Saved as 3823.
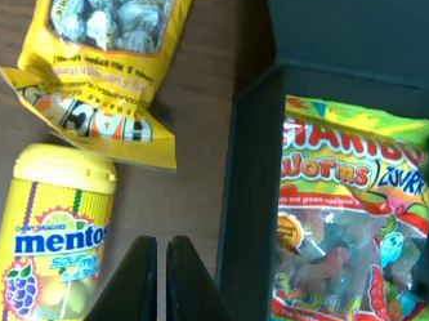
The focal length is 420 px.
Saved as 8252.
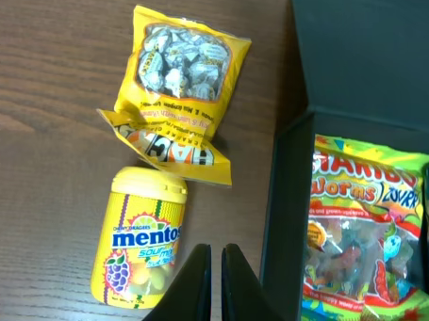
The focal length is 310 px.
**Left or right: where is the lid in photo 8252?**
left

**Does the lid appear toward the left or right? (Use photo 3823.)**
left

